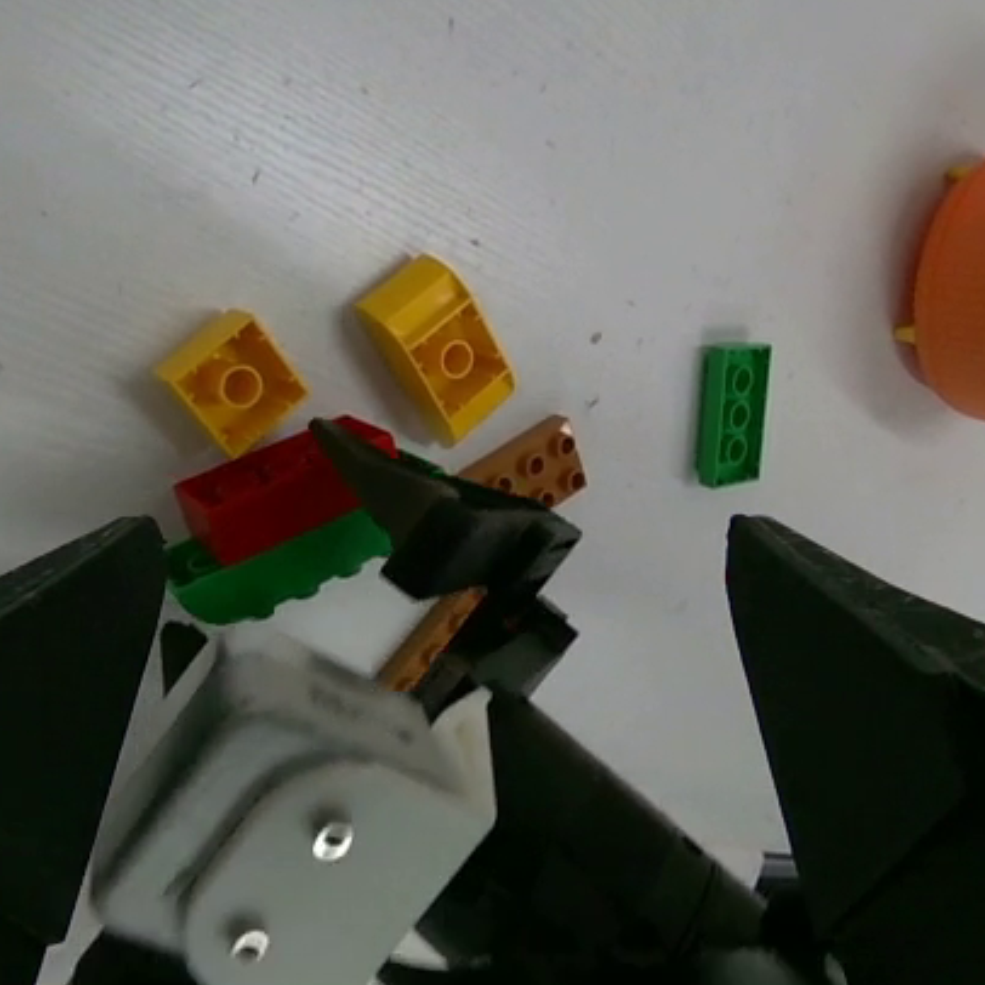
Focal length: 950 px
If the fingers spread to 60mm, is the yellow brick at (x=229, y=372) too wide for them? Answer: nope
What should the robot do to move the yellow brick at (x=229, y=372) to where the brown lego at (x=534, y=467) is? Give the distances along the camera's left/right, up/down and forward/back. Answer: right by 95mm, down by 31mm and forward by 90mm
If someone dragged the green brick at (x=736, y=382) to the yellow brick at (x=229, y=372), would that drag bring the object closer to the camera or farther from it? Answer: closer
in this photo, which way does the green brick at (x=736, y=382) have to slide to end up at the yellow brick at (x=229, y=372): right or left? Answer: left
